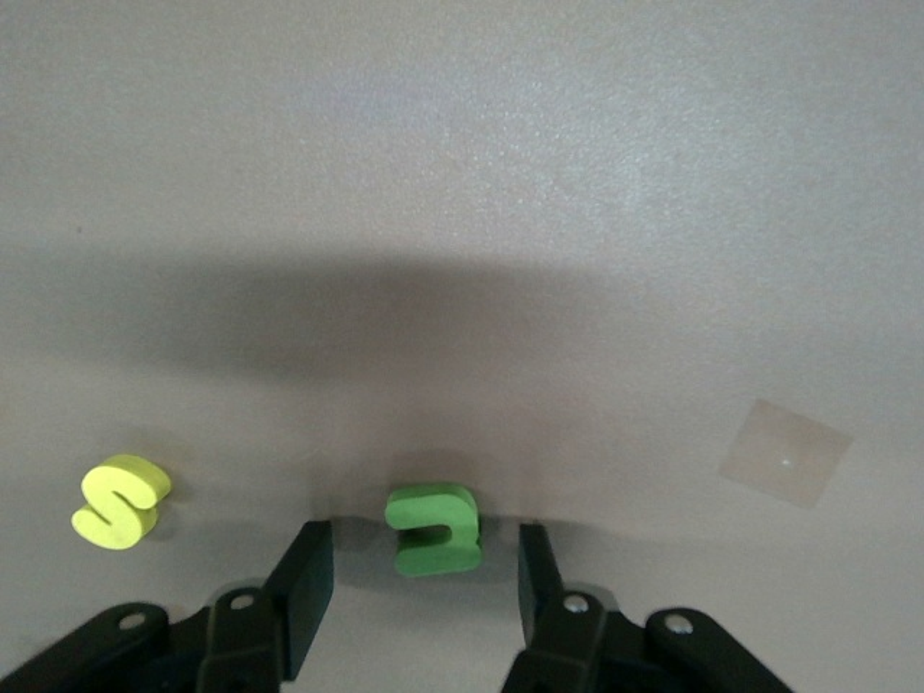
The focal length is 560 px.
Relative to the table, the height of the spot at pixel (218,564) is zero millimetres.
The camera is one hundred forty-six millimetres above the table.
